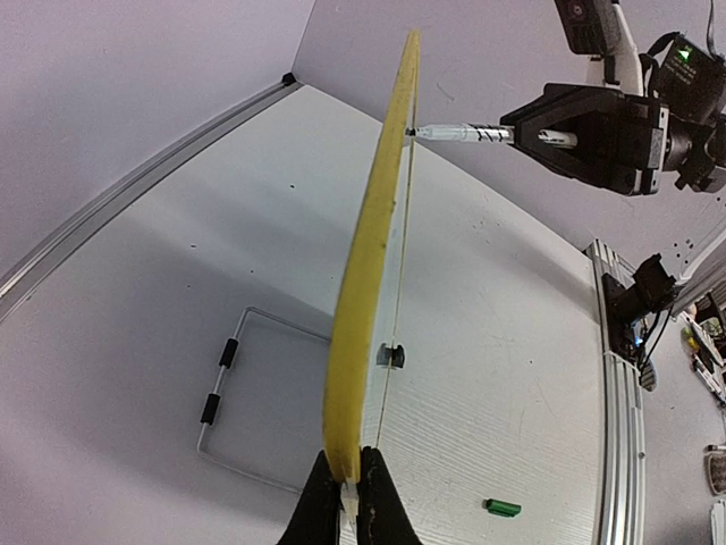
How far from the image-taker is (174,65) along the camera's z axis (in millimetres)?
422

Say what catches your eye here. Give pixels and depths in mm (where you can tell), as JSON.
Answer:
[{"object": "wire stand", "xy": [211, 409]}, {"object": "marker", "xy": [465, 135], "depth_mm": 194}]

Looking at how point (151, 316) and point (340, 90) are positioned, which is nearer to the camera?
point (151, 316)

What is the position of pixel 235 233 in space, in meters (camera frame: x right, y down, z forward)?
(-0.139, -0.038, 0.439)

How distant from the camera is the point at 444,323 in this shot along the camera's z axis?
1.530ft

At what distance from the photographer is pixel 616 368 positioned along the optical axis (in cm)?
52.5

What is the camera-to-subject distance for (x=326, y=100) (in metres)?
0.712

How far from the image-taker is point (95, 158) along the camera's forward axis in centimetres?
38.0

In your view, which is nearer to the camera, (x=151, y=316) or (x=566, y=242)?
(x=151, y=316)

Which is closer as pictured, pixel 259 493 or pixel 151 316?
pixel 259 493

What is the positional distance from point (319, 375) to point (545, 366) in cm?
32.3

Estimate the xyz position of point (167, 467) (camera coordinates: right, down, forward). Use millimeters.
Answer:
(-154, 167, 265)

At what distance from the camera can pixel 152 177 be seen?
451 millimetres

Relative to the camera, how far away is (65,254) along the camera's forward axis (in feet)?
1.120

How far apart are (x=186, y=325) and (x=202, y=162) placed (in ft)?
0.816

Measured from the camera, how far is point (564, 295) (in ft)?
1.967

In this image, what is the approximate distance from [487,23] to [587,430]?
0.669m

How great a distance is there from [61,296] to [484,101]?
721 mm
